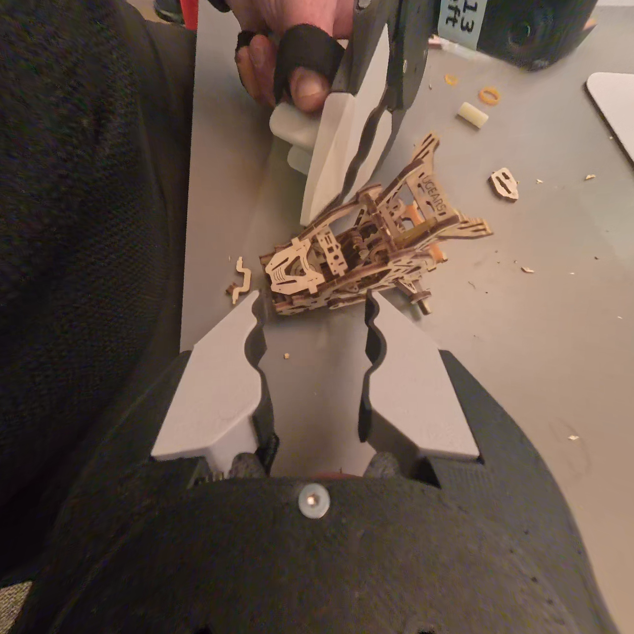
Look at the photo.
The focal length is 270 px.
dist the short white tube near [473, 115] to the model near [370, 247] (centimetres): 20
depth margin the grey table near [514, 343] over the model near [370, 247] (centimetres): 3
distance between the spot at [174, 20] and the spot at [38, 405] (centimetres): 200
